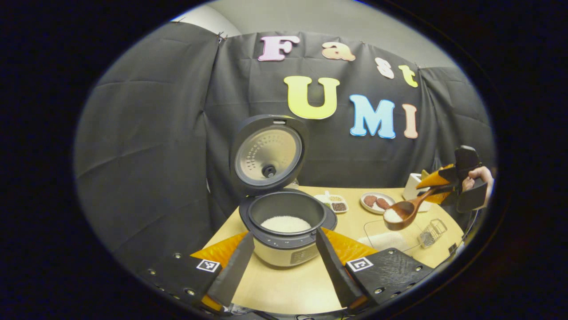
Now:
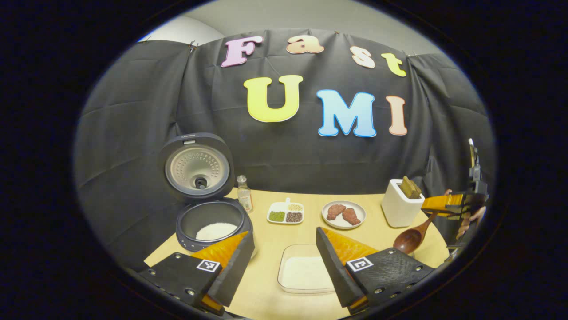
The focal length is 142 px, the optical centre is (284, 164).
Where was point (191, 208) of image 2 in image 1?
[257, 198]
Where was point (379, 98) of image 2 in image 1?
[397, 105]
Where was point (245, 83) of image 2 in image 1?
[285, 80]
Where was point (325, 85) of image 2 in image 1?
[356, 90]
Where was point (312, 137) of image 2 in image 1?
[344, 135]
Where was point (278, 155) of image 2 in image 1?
[314, 151]
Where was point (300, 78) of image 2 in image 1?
[337, 82]
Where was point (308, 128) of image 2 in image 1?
[341, 127]
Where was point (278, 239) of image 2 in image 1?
hidden
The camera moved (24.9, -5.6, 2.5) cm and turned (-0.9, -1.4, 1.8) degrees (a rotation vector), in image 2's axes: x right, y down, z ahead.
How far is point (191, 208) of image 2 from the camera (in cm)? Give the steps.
Same point in image 1: (257, 198)
Lens distortion: too large to triangulate
Depth by eye ≈ 39.8 cm
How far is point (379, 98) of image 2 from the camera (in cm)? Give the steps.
Same point in image 1: (397, 105)
Lens distortion: too large to triangulate
Depth by eye ≈ 67.7 cm
